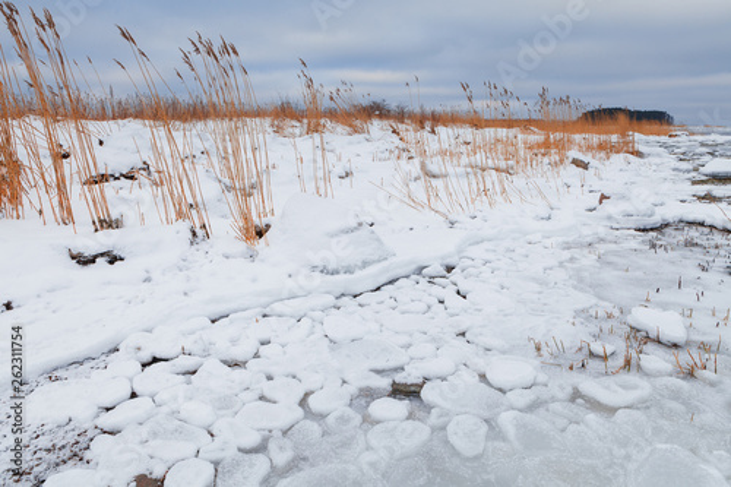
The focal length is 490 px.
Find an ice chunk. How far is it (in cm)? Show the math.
Pixel: (75, 399)
Edge pixels: (28, 410), (129, 388)
Size in pixels = √((129 - 28)² + (410 - 388)²) = 103 px
Actual size ≈ 53.3 cm
Distance from the camera = focal length · actual size / size in pixels = 490 · 53.3 / 103 = 253.6 cm
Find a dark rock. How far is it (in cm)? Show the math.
Pixel: (94, 258)
Edge pixels: (69, 256), (123, 258)
Size in pixels = √((123 - 69)² + (258 - 256)²) = 54 px
Actual size ≈ 43.2 cm
Distance from the camera = focal length · actual size / size in pixels = 490 · 43.2 / 54 = 392.0 cm
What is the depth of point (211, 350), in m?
3.040
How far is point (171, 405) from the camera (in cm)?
249.7
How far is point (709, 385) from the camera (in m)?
2.515
